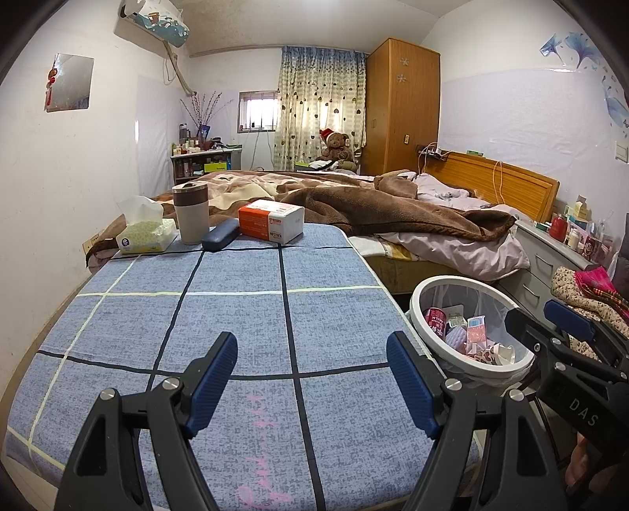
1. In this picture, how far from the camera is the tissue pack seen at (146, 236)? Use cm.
around 43.7 centimetres
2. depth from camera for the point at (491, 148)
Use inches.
around 46.7 inches
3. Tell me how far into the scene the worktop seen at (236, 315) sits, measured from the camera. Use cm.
around 30.8 centimetres
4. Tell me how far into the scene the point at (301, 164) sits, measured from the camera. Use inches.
around 96.6 inches
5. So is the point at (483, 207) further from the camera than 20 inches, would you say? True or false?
true
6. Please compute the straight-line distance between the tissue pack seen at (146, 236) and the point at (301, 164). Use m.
around 2.301 metres
